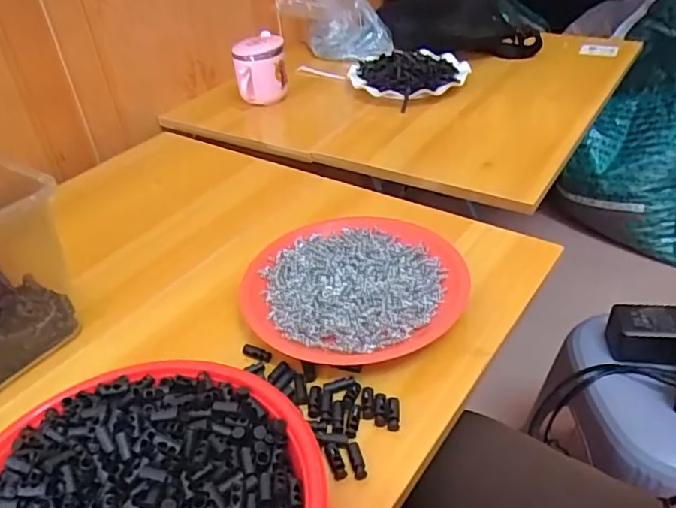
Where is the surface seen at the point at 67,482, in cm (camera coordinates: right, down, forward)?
(-16.7, 14.1, 35.3)

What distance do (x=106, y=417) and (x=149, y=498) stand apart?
6.5 centimetres

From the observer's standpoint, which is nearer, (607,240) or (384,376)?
(384,376)

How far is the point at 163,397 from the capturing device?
39.9 cm

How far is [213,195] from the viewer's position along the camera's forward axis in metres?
0.709

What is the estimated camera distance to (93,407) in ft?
1.301

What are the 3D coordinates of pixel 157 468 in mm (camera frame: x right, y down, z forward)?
(-112, 133, 355)

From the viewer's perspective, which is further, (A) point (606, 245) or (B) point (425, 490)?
(A) point (606, 245)

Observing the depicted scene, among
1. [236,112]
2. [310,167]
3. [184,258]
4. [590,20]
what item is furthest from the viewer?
[590,20]

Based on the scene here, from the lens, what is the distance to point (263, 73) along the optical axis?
86.3 cm

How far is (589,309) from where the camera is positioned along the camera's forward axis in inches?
52.55

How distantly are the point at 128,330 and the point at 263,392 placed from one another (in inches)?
7.16

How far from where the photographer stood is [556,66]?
965mm

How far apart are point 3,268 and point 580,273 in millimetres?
1166

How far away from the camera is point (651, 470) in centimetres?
59.0

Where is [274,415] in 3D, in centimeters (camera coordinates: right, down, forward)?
(-4.4, 11.1, 39.4)

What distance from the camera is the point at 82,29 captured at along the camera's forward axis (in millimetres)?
750

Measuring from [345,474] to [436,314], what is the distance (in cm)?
15.9

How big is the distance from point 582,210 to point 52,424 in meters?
1.230

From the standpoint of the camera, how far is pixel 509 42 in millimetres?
1029

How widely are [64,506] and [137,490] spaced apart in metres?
0.042

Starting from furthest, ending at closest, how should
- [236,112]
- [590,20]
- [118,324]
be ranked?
1. [590,20]
2. [236,112]
3. [118,324]

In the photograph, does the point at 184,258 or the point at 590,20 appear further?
the point at 590,20
